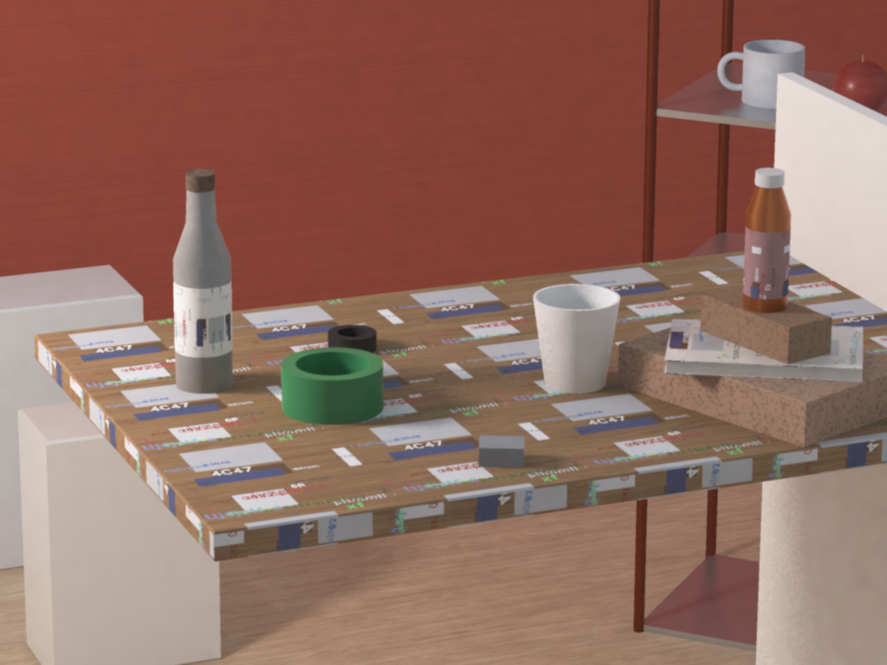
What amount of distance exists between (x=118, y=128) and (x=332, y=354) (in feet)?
7.65

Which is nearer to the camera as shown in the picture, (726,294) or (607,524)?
(726,294)

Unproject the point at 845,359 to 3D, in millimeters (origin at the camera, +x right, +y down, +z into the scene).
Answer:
(409, 27, 3323)

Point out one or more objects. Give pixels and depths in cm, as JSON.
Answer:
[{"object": "bottle", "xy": [202, 294], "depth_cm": 336.9}]

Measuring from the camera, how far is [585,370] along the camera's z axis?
11.149 feet

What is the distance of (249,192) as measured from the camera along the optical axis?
5.76 meters

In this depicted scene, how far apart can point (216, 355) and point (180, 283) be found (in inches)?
3.35

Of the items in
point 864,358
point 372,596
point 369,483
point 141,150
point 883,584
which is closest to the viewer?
point 369,483

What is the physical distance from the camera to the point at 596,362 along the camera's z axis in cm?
340.0

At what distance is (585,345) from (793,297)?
0.43 m

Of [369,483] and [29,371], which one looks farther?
[29,371]

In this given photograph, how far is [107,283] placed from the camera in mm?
5176

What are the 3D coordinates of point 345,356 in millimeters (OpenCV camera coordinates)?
(-102, 25, 3384)

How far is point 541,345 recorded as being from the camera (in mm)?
3413

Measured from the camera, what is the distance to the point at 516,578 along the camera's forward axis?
514.9cm

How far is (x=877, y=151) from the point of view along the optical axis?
3.66 metres

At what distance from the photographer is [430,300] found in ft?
12.18

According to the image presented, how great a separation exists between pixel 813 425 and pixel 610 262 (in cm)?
281.0
